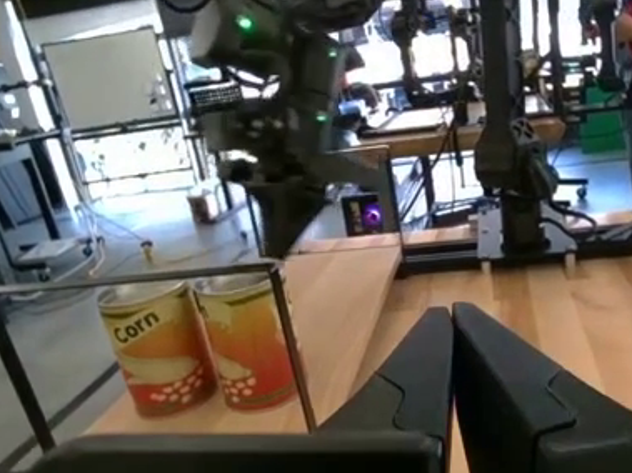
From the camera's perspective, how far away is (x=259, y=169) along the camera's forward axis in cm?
48.0

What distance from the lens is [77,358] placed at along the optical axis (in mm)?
2594

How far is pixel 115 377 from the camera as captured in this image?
2.366 metres

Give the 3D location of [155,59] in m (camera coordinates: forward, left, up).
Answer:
(3.844, 1.067, 1.206)

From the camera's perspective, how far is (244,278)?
0.407 meters

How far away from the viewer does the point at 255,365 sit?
0.399 metres

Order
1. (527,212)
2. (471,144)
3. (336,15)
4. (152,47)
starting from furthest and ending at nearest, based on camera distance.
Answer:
1. (152,47)
2. (471,144)
3. (527,212)
4. (336,15)

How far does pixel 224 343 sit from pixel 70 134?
160.48 inches

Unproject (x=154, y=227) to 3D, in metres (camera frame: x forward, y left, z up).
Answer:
(4.134, 1.152, 0.068)

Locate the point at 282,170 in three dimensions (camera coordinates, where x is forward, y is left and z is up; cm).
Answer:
(46.8, 2.7, 5.6)

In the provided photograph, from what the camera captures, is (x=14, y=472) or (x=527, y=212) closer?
(x=527, y=212)

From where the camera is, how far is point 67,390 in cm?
231.6

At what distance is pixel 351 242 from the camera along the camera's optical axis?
2.957ft

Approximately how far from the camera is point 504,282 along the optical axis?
0.638 m

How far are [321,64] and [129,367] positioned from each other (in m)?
0.288

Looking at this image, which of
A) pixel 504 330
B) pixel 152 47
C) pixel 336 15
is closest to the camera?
pixel 504 330

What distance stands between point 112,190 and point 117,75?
868 millimetres

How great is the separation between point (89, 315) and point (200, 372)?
2.903 metres

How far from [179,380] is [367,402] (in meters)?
0.389

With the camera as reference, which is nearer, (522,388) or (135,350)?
(522,388)

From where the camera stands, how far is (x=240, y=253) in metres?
3.350

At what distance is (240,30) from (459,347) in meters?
0.397

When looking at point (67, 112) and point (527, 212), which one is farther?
point (67, 112)
